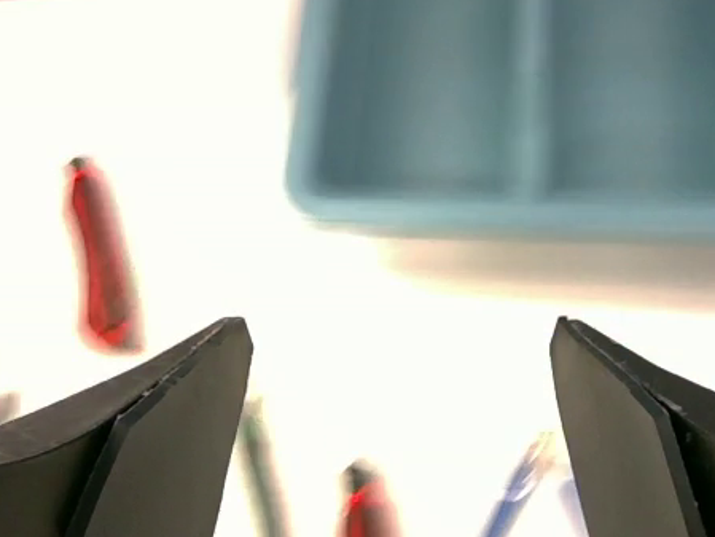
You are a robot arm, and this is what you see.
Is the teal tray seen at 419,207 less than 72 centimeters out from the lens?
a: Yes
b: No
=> a: Yes
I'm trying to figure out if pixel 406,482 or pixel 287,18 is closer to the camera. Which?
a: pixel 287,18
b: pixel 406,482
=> b: pixel 406,482
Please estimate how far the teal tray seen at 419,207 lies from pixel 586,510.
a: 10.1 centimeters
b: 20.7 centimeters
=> b: 20.7 centimeters
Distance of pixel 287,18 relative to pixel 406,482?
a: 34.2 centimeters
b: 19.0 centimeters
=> a: 34.2 centimeters
